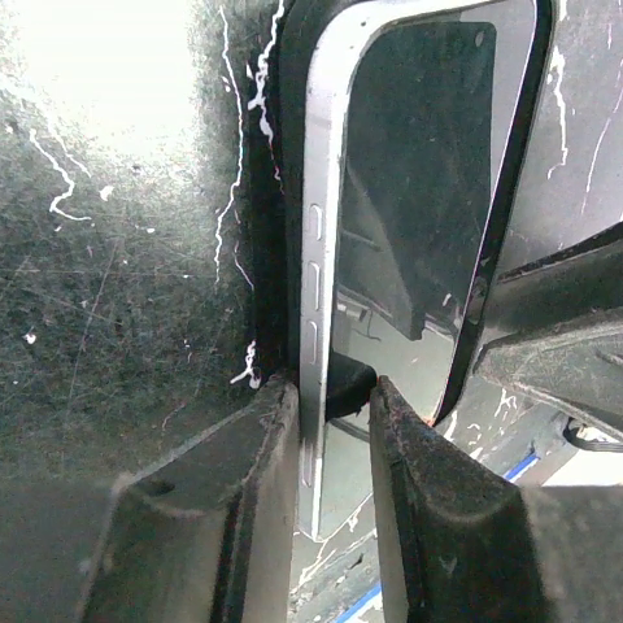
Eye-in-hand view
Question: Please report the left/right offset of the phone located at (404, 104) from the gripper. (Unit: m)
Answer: right by 0.015 m

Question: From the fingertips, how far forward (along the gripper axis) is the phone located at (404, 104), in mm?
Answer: 28 mm

